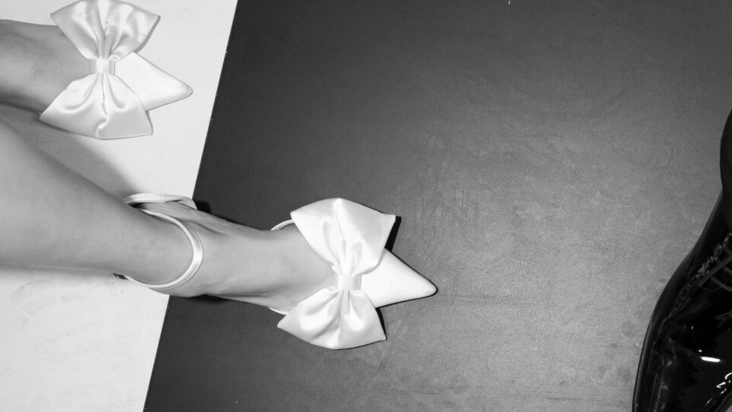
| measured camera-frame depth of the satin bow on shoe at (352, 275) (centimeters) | 87 |
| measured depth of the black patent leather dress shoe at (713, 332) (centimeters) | 84 |
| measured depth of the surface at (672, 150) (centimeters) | 90 |
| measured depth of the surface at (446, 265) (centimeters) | 90 |
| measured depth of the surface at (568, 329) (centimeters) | 89 |
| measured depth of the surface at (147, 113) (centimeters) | 93 |
